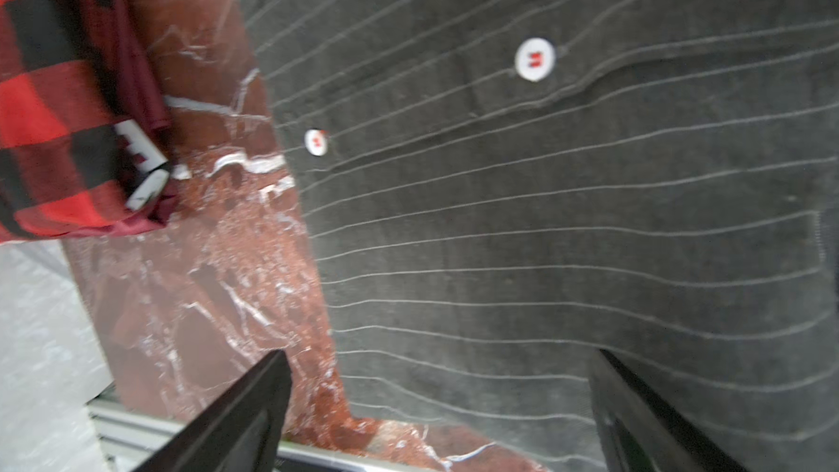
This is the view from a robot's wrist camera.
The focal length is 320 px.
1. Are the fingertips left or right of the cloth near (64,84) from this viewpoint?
Right
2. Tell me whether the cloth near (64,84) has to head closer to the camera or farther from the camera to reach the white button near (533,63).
Closer
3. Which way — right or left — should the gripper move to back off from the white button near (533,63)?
Left
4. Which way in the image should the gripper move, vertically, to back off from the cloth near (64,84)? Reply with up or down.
Down
